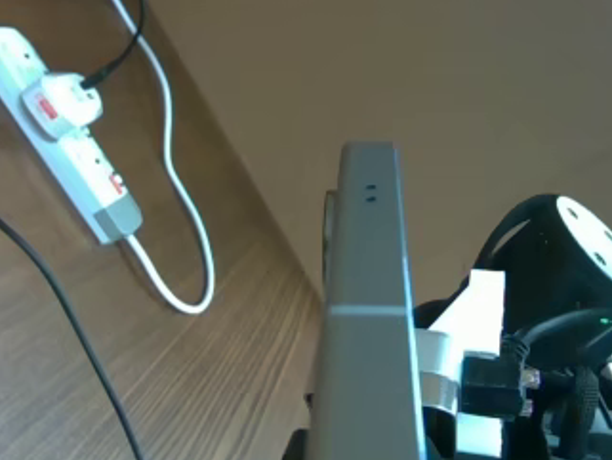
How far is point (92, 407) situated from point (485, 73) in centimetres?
67.1

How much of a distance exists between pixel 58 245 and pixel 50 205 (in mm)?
39

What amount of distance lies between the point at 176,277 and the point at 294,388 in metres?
0.232

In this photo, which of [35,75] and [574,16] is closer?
[35,75]

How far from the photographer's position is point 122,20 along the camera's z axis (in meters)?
0.840

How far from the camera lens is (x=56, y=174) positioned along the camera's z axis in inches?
22.34

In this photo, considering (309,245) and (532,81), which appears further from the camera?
(309,245)

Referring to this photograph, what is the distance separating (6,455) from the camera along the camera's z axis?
0.400 meters

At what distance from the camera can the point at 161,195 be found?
0.721 metres

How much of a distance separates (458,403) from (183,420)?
0.449 metres

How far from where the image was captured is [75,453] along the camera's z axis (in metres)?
0.447

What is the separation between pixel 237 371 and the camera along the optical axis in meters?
0.690

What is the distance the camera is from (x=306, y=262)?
1020 mm

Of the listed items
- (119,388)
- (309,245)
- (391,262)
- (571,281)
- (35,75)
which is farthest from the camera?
(309,245)

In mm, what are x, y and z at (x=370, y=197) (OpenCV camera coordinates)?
(12, -6, 116)

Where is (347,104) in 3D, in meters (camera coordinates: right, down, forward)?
(0.064, -0.187, 0.925)

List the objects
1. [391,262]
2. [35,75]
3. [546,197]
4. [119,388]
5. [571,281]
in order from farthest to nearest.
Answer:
[35,75]
[119,388]
[546,197]
[571,281]
[391,262]

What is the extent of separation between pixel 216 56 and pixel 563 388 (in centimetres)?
79.5

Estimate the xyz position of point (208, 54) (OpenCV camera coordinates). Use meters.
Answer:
(-0.143, -0.262, 0.949)

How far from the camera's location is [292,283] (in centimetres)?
94.7

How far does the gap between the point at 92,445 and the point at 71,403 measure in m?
0.034

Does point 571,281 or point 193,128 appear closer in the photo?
point 571,281

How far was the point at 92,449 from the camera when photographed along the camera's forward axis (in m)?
0.462
